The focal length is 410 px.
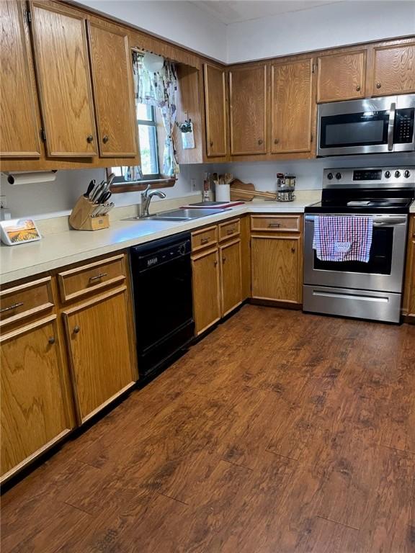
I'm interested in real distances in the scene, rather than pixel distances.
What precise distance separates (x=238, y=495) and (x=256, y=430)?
0.43m

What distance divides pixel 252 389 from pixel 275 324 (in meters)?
1.05

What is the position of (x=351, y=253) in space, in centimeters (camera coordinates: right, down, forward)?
(113, -18, 324)

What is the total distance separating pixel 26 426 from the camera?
1.75 meters

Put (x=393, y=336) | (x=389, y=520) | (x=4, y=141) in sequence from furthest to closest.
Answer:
(x=393, y=336) > (x=4, y=141) > (x=389, y=520)

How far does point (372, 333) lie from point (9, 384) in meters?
2.54

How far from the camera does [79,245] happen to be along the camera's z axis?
83.3 inches

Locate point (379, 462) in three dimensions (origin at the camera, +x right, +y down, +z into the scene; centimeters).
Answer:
(76, 82, 181)

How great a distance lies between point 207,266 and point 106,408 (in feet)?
4.25

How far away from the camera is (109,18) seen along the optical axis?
2412 mm

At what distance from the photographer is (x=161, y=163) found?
3.56 m

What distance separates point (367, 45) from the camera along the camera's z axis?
10.6ft

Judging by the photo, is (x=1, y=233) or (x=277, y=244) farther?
(x=277, y=244)

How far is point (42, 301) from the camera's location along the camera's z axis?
70.1 inches

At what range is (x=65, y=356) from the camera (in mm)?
1925

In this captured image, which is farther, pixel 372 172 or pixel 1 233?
pixel 372 172

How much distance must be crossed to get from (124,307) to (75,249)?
45cm

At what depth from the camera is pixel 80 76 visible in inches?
88.9

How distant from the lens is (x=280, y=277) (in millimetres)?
3672

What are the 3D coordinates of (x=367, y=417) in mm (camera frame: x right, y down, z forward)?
(826, 732, 2125)

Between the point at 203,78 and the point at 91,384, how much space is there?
266 cm

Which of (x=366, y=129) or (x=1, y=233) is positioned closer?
(x=1, y=233)

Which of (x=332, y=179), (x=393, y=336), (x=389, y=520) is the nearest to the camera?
(x=389, y=520)
